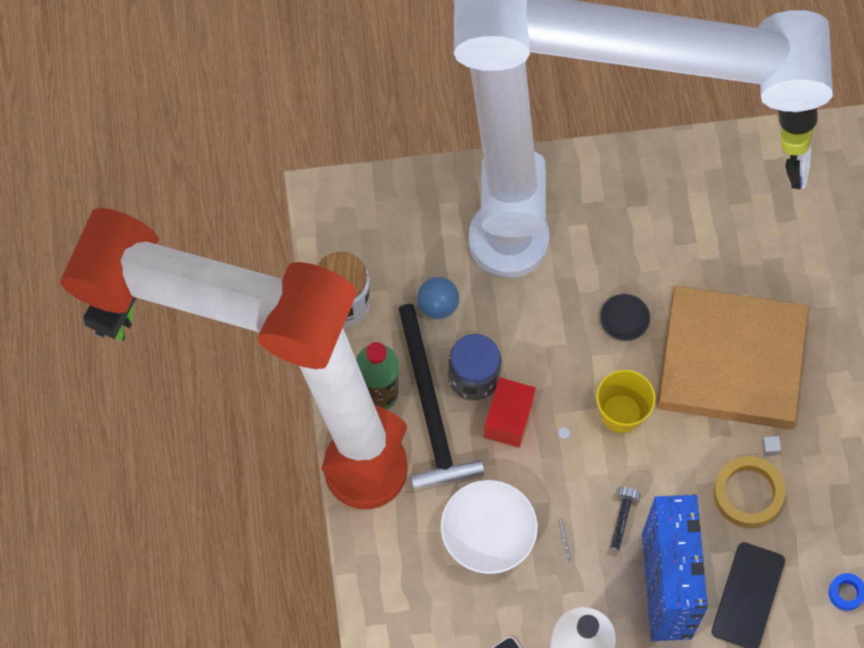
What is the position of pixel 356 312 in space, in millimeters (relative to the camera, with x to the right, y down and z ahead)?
(-116, -18, 3569)

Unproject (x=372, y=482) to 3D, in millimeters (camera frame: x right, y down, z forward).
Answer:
(-87, 232, 3383)

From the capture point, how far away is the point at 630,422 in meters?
3.562

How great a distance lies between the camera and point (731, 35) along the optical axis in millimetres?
3070

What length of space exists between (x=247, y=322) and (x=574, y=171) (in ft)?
2.979

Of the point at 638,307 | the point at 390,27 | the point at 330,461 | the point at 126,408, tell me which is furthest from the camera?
the point at 390,27

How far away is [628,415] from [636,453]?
0.205 feet

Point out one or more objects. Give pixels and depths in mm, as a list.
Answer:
- jar (474,367): 3494 mm

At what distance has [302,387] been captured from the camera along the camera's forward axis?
446.9cm

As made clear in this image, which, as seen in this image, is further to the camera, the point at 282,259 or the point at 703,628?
the point at 282,259

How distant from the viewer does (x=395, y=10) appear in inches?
187.47

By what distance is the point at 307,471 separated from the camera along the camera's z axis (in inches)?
173.57

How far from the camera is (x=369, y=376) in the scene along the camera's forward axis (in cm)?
344.0

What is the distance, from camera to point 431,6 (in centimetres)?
476.6

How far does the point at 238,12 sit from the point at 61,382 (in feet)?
2.853

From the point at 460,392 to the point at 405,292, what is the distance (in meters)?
0.197

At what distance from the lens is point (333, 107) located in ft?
15.360

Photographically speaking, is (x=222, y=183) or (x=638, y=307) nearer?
(x=638, y=307)
